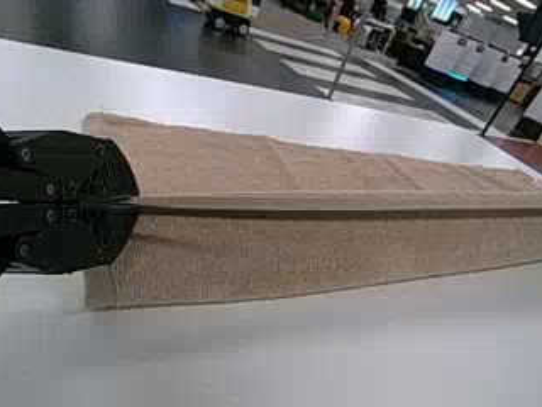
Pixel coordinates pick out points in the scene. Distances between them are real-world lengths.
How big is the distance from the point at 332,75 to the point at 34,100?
17.044 feet

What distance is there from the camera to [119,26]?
378.0 cm

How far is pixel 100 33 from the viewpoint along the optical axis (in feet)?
11.06

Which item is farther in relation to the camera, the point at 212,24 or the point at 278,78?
the point at 212,24

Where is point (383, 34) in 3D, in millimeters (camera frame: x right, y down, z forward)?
(2433, -3655, 7971)

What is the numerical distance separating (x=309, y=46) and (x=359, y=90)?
6.437ft

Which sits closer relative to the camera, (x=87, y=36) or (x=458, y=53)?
(x=87, y=36)

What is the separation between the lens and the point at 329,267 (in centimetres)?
30.0

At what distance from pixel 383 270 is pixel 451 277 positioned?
0.09 metres

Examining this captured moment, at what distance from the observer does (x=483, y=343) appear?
294 millimetres

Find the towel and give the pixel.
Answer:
(239, 246)

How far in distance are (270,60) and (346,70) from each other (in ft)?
5.57

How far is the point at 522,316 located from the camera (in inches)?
13.52

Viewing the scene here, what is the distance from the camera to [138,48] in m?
3.35

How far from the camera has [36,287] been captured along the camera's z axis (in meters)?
0.20

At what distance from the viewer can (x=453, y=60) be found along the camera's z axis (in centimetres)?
765.3

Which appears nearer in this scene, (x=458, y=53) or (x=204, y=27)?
(x=204, y=27)

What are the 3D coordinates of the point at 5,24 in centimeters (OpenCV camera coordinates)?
(-208.2, -140.4, 277.7)
